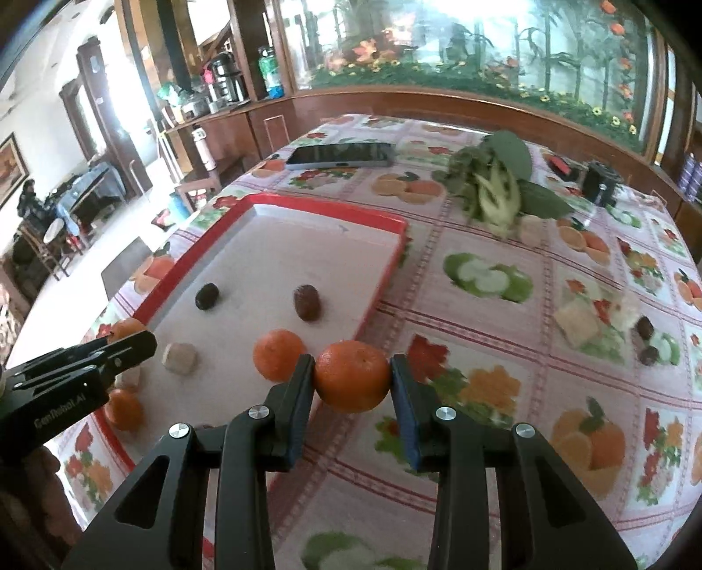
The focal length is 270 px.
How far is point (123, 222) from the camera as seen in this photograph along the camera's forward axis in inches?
84.69

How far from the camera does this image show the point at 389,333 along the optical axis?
19.7 cm

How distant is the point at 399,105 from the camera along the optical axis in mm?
947

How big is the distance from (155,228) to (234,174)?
1.206 meters

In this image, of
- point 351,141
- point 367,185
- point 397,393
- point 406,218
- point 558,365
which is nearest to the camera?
point 397,393

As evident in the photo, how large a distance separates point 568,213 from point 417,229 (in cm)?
22.9

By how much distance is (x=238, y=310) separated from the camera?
0.734 feet

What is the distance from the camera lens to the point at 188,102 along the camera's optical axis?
1110mm

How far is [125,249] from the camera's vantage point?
0.855 m

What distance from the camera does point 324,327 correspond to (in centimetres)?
20.4

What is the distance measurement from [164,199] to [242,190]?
2646 mm

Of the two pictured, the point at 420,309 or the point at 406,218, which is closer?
the point at 420,309

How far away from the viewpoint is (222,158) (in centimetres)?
130.5

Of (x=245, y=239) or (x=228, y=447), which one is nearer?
(x=228, y=447)

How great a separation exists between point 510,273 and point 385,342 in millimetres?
134

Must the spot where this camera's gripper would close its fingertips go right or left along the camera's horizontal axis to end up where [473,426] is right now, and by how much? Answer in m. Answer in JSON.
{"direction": "right", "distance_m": 0.037}

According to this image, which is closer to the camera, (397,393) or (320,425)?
(397,393)

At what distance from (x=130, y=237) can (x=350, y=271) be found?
8.774ft

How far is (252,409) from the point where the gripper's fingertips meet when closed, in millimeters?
61

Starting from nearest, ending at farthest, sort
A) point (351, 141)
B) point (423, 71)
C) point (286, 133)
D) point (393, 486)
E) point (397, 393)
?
1. point (397, 393)
2. point (393, 486)
3. point (351, 141)
4. point (423, 71)
5. point (286, 133)

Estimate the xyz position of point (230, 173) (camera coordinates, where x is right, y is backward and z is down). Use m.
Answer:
(-0.622, -1.222, -0.626)

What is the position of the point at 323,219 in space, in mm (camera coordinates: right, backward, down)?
(-26, -277, -78)

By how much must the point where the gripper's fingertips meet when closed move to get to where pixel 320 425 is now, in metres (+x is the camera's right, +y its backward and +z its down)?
(-0.019, -0.031, 0.050)

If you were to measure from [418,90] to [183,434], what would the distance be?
4.104 ft

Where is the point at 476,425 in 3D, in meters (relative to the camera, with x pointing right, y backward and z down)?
(0.039, -0.069, 0.041)

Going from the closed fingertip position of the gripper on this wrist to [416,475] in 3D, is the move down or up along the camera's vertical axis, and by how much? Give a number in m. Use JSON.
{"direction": "down", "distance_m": 0.074}

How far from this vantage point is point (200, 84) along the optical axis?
118.2cm
